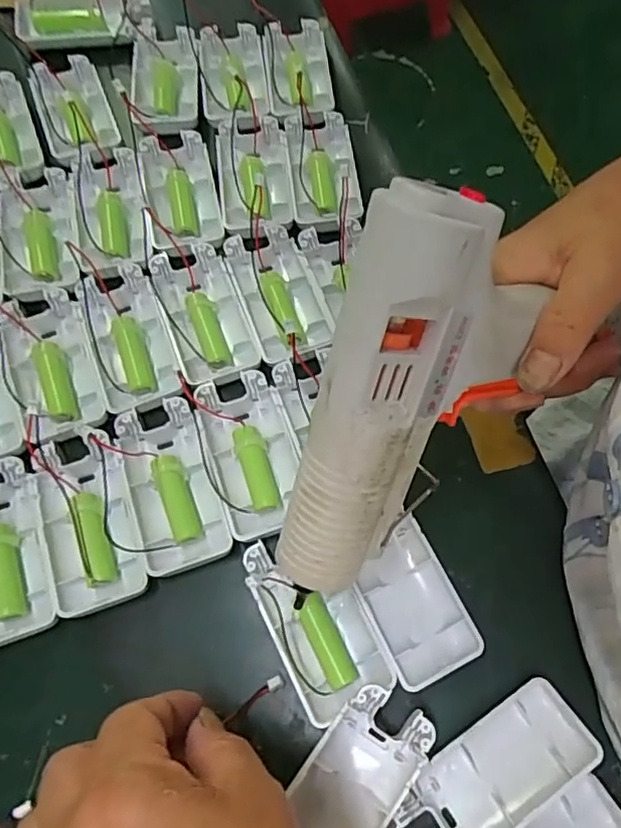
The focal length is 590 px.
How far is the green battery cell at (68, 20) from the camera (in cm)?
42.6
